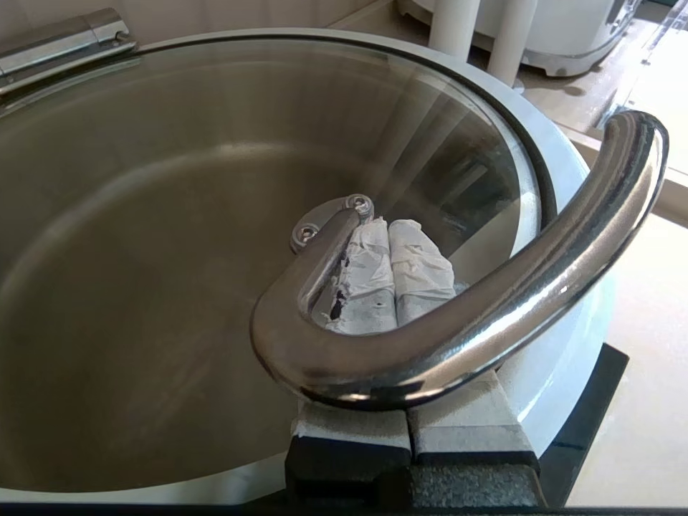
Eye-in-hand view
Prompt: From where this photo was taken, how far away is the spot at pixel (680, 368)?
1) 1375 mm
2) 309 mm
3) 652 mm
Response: 2

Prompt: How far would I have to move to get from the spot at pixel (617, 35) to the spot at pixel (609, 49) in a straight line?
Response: 17 mm

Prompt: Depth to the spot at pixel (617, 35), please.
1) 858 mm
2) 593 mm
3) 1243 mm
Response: 2

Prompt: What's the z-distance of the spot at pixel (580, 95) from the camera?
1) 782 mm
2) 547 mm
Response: 2

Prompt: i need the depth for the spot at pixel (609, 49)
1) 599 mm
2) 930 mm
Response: 1

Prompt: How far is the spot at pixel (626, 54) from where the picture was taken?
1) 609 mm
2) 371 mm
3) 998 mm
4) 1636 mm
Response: 1

